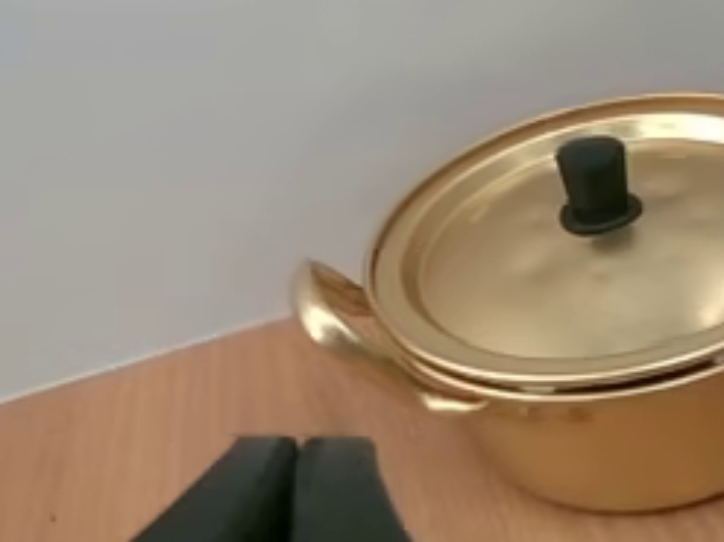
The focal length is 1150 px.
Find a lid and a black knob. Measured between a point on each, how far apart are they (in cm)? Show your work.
Lid: pixel (622, 238), depth ≈ 38.1 cm
Black knob: pixel (590, 159), depth ≈ 38.8 cm
Gap across the image ≈ 2.8 cm
Depth gap = 38.8 - 38.1 = 0.7 cm
Straight-line distance = √(gap across the image² + depth gap²) = √(2.8² + 0.7²) = 2.9 cm
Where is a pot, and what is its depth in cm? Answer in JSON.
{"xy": [602, 291], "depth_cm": 36.1}
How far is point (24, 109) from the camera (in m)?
0.464
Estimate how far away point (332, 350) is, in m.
0.364
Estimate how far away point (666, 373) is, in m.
0.327
